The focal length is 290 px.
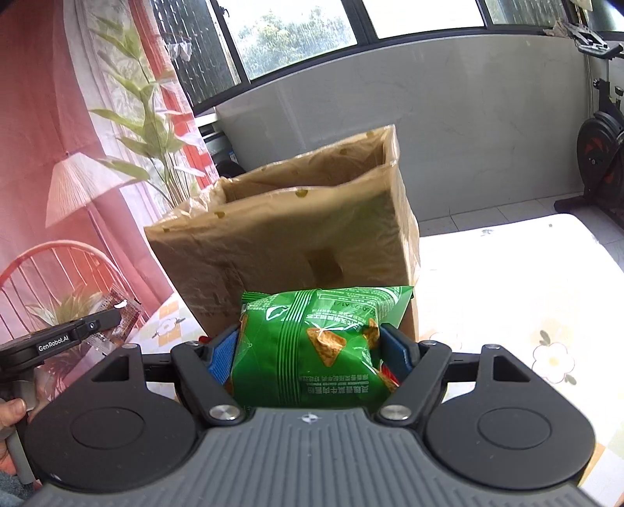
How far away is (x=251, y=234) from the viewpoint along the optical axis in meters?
0.260

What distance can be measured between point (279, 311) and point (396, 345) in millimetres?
48

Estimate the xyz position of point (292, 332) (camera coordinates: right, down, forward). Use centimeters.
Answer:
(-0.6, 2.8, 10.6)

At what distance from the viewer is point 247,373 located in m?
0.104

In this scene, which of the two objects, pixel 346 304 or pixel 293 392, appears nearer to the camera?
pixel 293 392

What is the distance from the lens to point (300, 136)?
57.53 inches

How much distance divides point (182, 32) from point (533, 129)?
2197mm

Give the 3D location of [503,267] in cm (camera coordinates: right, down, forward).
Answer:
(29.9, 1.5, 37.7)

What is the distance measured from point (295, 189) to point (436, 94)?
1397 mm

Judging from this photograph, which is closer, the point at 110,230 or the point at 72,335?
the point at 72,335

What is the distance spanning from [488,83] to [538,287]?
135.4 centimetres

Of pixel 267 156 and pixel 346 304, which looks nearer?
pixel 346 304

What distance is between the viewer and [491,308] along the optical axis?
325 mm

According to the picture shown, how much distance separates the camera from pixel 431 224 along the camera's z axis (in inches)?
60.30

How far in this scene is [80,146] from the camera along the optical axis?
18.76 inches

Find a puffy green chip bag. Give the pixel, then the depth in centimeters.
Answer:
(312, 347), 10.1 centimeters

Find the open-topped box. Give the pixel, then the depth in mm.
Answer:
(289,233), 249 mm

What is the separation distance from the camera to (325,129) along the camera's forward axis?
141.6 centimetres

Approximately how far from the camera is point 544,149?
45.92 inches
